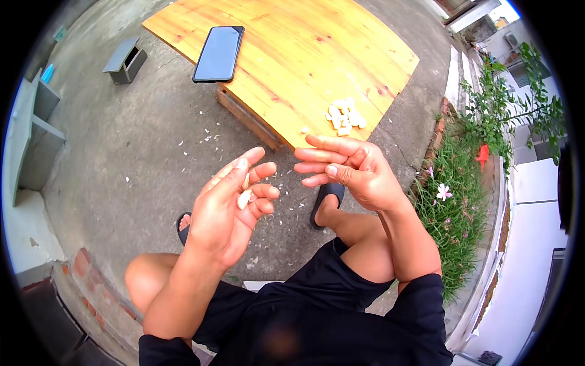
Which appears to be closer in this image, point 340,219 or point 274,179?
point 340,219

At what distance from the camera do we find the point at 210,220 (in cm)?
18.0

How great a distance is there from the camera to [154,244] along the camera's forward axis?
2.133 ft

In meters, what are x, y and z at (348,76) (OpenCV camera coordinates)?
(0.133, -0.240, 0.341)

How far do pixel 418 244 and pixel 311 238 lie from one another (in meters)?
0.612

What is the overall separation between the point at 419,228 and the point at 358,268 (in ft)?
0.566

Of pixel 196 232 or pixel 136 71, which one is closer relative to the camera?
pixel 196 232

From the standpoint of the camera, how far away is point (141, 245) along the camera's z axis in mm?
628

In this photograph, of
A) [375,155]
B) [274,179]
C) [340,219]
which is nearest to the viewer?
[375,155]

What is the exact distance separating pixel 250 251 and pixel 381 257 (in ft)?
1.877

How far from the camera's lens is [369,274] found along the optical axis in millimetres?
346

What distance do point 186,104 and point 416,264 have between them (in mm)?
1015

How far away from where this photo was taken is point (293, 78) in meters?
0.313

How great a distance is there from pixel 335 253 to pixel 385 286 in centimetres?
16.0

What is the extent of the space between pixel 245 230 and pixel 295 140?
16.5cm

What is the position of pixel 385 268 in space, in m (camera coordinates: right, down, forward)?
(0.208, 0.174, 0.333)

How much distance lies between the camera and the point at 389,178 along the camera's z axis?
0.719 feet

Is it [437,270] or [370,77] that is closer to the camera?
[437,270]

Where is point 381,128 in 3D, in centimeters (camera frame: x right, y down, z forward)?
(55.3, -34.3, 96.1)

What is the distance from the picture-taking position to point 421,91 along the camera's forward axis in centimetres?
117.3

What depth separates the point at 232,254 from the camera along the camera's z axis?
0.688 feet

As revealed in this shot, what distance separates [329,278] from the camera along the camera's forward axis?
424 millimetres

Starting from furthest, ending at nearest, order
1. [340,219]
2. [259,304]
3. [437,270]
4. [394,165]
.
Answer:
[394,165] → [340,219] → [259,304] → [437,270]
